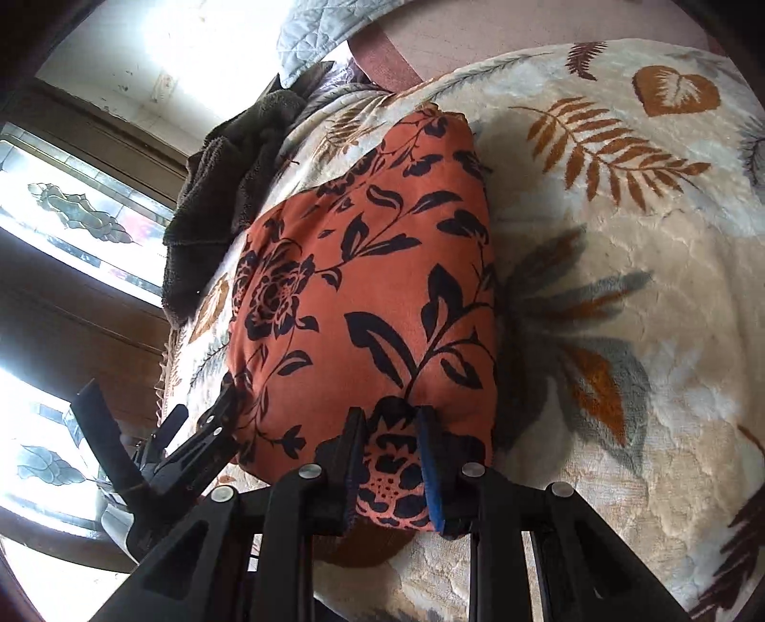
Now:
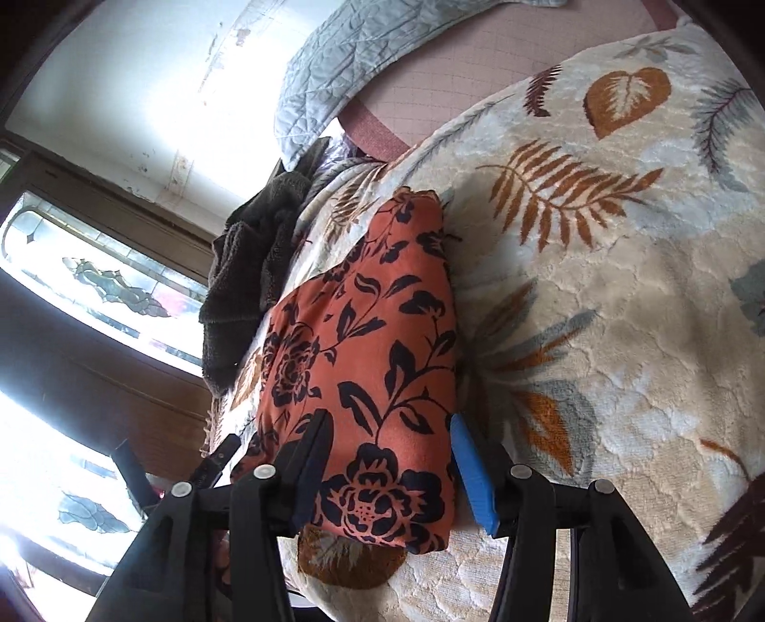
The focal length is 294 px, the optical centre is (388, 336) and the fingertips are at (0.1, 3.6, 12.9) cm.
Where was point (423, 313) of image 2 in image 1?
[469, 236]
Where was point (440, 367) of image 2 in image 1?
[486, 305]
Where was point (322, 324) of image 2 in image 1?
[316, 241]
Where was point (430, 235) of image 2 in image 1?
[467, 155]
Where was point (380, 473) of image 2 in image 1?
[407, 437]
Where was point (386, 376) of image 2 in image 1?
[423, 310]
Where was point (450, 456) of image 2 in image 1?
[494, 417]
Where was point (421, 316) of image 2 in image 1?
[466, 238]
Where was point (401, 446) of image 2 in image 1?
[440, 403]
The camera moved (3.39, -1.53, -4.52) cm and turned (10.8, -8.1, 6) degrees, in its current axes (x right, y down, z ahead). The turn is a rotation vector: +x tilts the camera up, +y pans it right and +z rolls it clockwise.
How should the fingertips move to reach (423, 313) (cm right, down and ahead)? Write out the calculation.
In image 1: (469, 236)
Lens distortion: small
Corrected for the turn = (469, 236) rotated by (-10.8, 8.1, -6) degrees = (502, 282)
Shift in x = 502 − 423 = 79 px
Pixels from centre = 502 − 388 = 114 px
Depth = (focal length × move right − pixels from centre × move ahead) / shift = (294 × 3.39 − 114 × (-4.52)) / 79 = (996.66 − (-515.28)) / 79 = 1511.94 / 79 = 19.1 cm
Right of the camera = (x − centre x) × depth / focal length = (423 − 388) × 19.1 / 294 = 2.3 cm
Down from the camera = (y − centre y) × depth / focal length = (313 − 336) × 19.1 / 294 = -1.5 cm
From the fingertips = (right, down, depth) − fingertips = (2.3, -1.5, 19.1) − (0.1, 3.6, 12.9) = (2.2, -5.1, 6.2) cm
Between the fingers? no
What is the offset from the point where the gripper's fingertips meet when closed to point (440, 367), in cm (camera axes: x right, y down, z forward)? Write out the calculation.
In image 1: (486, 305)
Lens distortion: small
Corrected for the turn = (486, 305) rotated by (-10.8, 8.1, -6) degrees = (533, 347)
Shift in x = 533 − 440 = 93 px
Pixels from centre = 533 − 388 = 145 px
Depth = (focal length × move right − pixels from centre × move ahead) / shift = (294 × 3.39 − 145 × (-4.52)) / 93 = (996.66 − (-655.4)) / 93 = 1652.06 / 93 = 17.8 cm
Right of the camera = (x − centre x) × depth / focal length = (440 − 388) × 17.8 / 294 = 3.1 cm
Down from the camera = (y − centre y) × depth / focal length = (367 − 336) × 17.8 / 294 = 1.9 cm
From the fingertips = (right, down, depth) − fingertips = (3.1, 1.9, 17.8) − (0.1, 3.6, 12.9) = (3.0, -1.7, 4.9) cm
Between the fingers? no
